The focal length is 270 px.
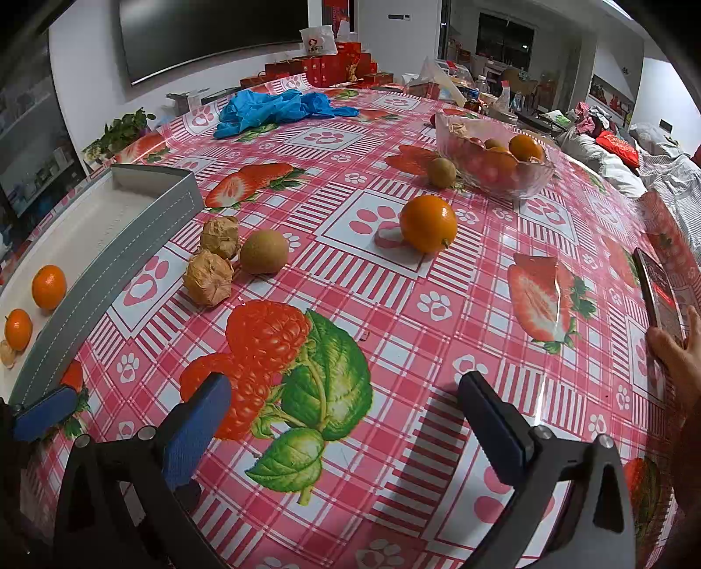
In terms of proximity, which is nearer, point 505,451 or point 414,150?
point 505,451

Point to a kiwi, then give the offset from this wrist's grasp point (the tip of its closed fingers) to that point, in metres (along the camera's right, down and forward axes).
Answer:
(264,251), offset (-0.042, -0.062, 0.007)

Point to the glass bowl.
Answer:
[492,153]

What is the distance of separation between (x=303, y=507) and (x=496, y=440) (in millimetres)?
76

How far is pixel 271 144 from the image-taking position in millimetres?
263

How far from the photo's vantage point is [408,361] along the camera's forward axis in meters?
0.12

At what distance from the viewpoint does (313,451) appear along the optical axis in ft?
0.31

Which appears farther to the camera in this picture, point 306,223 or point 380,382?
point 306,223

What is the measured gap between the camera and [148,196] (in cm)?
20.8

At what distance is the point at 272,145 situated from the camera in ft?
0.85

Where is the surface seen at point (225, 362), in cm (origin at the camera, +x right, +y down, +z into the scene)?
(-5.6, 3.0, 11.8)

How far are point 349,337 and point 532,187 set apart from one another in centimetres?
20.1

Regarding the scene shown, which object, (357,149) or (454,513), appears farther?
(357,149)

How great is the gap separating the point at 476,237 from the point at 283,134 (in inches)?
10.24

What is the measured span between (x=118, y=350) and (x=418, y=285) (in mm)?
183

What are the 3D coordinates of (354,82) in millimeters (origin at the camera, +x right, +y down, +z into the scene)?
(95, -1926, 1824)

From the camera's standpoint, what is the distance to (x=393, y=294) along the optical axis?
0.463 ft

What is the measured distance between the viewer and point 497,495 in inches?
3.09

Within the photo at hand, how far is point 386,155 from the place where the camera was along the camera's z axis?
24.1 cm
